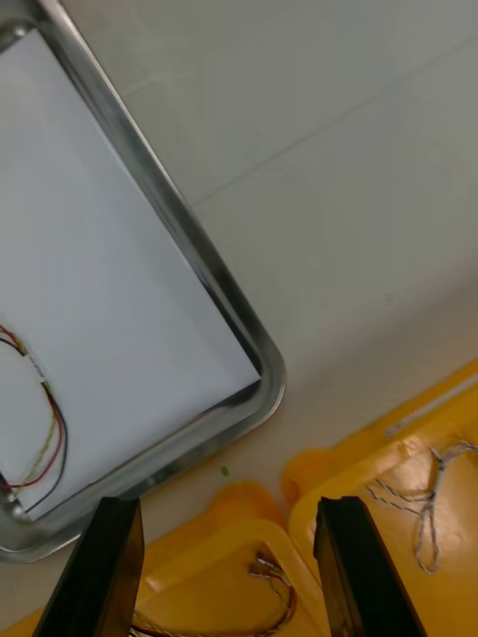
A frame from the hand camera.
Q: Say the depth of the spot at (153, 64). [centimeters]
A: 28.5 centimetres
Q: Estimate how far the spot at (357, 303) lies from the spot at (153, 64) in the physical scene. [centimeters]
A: 23.5 centimetres
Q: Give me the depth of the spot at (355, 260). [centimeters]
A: 30.7 centimetres
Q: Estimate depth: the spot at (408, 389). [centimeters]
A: 31.9 centimetres
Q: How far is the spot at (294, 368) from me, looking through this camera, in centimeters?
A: 31.2 centimetres
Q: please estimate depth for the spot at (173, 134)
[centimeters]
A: 29.0 centimetres
